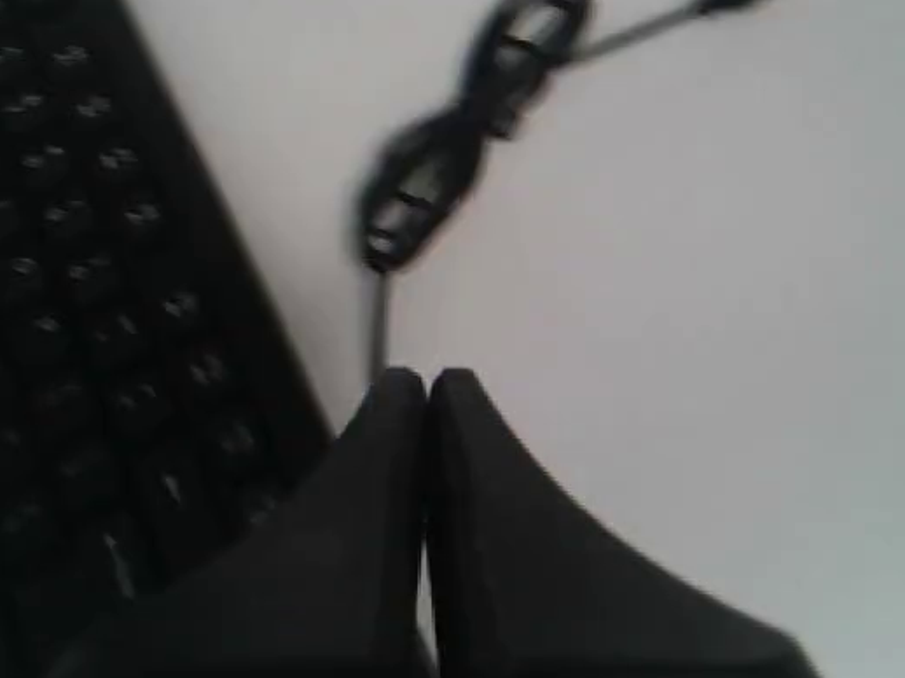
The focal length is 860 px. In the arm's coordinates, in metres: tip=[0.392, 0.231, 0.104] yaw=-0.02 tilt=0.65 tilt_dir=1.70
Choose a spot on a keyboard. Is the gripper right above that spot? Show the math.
Keyboard: at (89, 411)
Spot straight below the gripper: (459, 486)
Offset right in the image ≈ -0.098 m
Offset up in the image ≈ 0.018 m
Image right, in the arm's axes = (cos(yaw), sin(yaw)) = (cos(-0.02), sin(-0.02)) = (1.000, -0.020)
Image up, in the arm's axes = (-sin(yaw), cos(yaw)) = (0.020, 1.000)
Move = offset right × image right + offset up × image up = -0.098 × (1.000, -0.020) + 0.018 × (0.020, 1.000) = (-0.098, 0.020) m
New position = tip + move = (0.392, 0.231) + (-0.098, 0.020) = (0.294, 0.251) m
Distance to move = √((-0.098)² + 0.020²) = 0.100 m
Lined up (within 0.02 m)? 0.100 ≥ 0.02, so no
